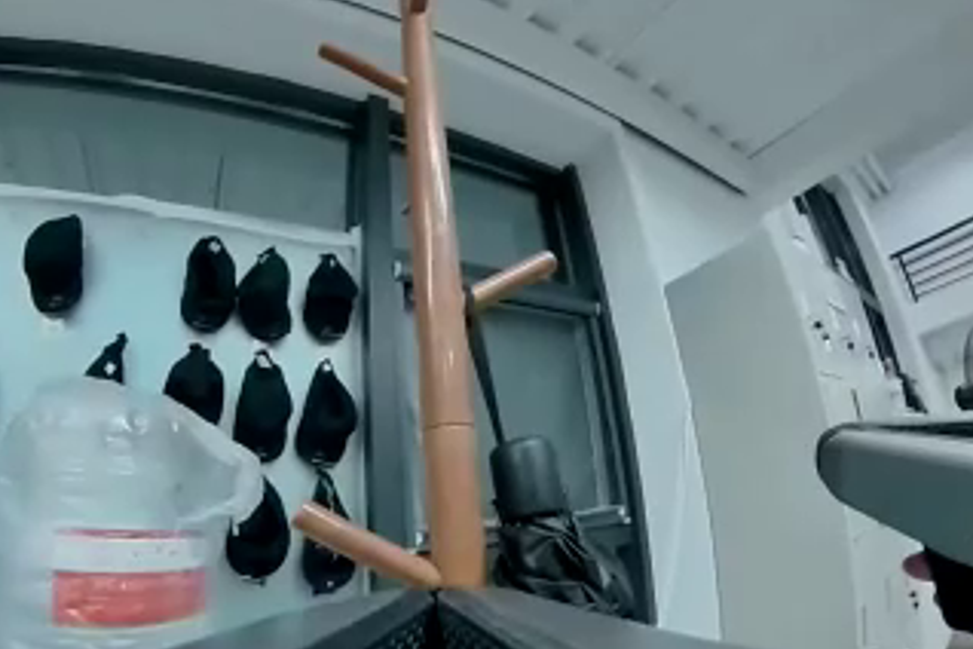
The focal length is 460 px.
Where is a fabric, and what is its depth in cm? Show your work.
Location: (331, 414)
Edges: (313, 462), (341, 381)
Size in the image = √((341 - 313)² + (462 - 381)²) = 86 px
Real size ≈ 21.4 cm
Depth = focal length · real size / size in the image = 460 · 21.4 / 86 = 114.5 cm
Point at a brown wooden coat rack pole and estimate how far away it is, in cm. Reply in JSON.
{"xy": [454, 497], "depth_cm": 24.9}
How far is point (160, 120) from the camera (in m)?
1.25
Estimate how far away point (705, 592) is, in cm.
117.6
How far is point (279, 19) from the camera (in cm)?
117.0
